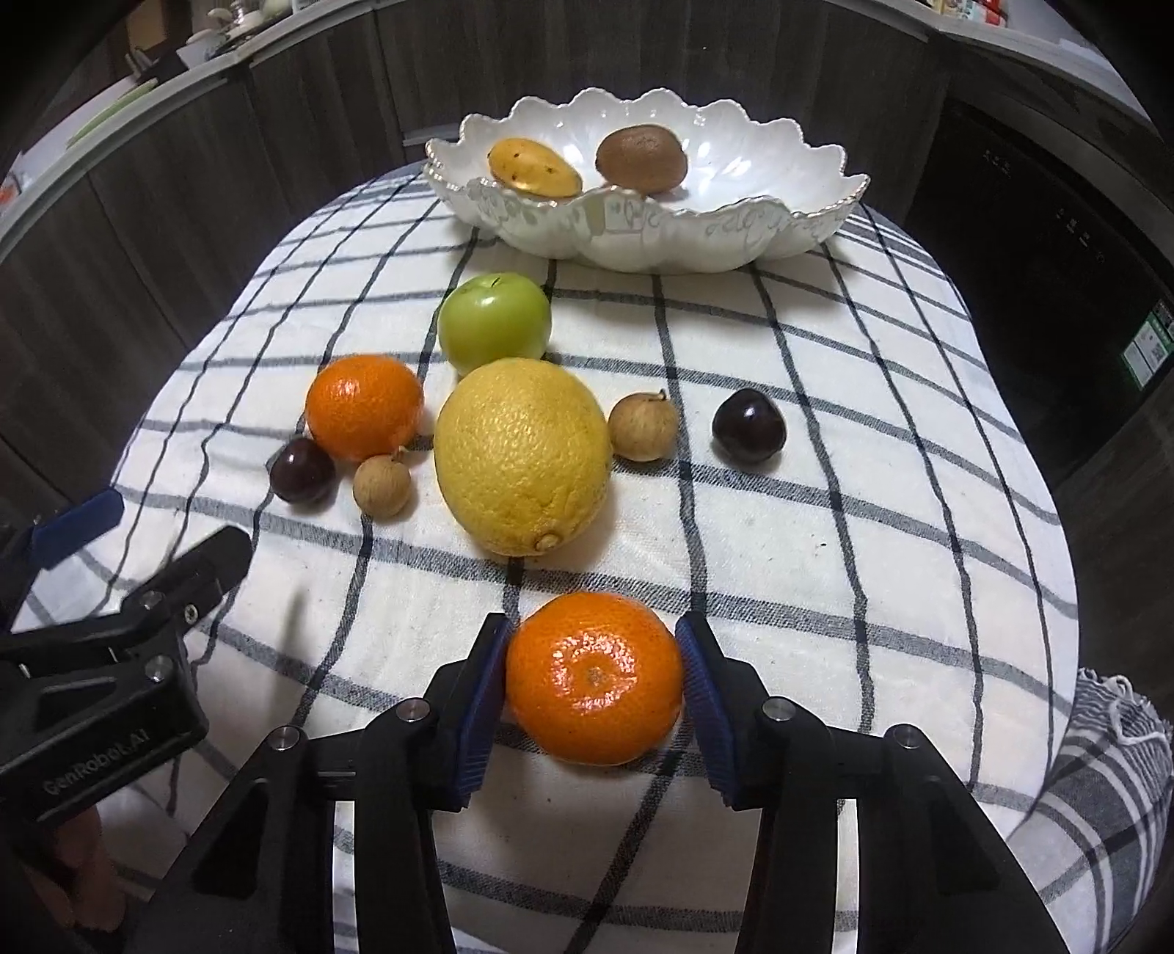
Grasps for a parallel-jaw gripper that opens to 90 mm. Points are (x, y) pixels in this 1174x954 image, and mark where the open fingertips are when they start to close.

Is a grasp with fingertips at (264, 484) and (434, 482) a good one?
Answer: Yes

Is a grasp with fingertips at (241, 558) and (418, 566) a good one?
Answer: No

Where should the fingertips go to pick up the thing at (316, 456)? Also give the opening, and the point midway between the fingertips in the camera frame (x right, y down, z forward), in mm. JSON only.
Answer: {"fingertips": [[305, 432], [445, 444]], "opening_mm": 73, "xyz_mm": [-92, -28, 166]}

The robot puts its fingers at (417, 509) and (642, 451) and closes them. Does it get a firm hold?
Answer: Yes

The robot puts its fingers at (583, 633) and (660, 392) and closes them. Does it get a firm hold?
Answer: No

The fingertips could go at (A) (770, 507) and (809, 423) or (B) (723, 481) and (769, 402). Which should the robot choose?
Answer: B

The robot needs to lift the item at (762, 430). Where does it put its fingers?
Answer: [[687, 412], [803, 465]]

